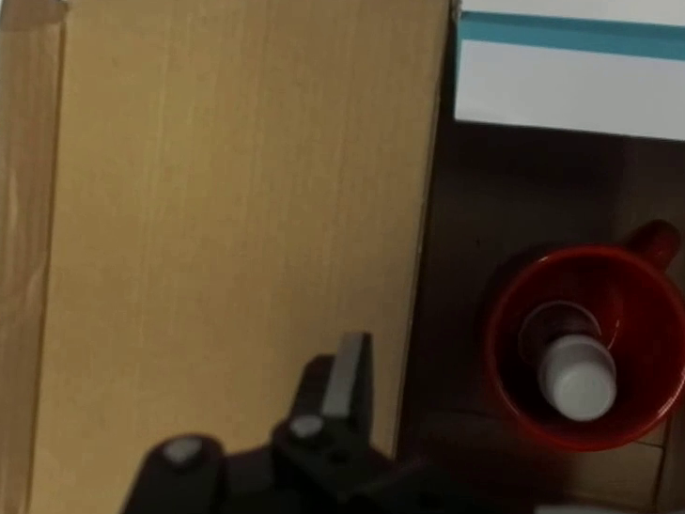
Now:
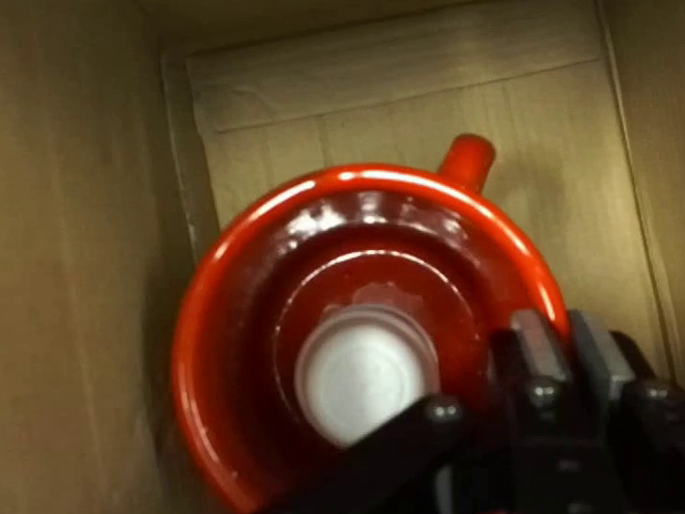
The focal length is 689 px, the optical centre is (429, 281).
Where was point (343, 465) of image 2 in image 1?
on the gripper
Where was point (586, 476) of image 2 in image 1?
on the gripper
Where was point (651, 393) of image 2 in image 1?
on the gripper
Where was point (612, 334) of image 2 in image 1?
on the gripper
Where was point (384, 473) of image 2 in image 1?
on the gripper
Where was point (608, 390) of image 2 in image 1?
on the gripper
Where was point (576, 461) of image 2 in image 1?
on the gripper
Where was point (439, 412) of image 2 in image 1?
on the gripper
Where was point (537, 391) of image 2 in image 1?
on the gripper
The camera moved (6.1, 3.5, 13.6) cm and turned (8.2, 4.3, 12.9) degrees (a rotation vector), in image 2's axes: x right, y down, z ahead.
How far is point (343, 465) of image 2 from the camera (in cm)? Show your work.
In image 1: it moves with the camera, so can't triangulate
Depth ≈ 10.6 cm
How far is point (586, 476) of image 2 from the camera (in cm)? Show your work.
In image 1: it moves with the camera, so can't triangulate
Depth ≈ 9.7 cm
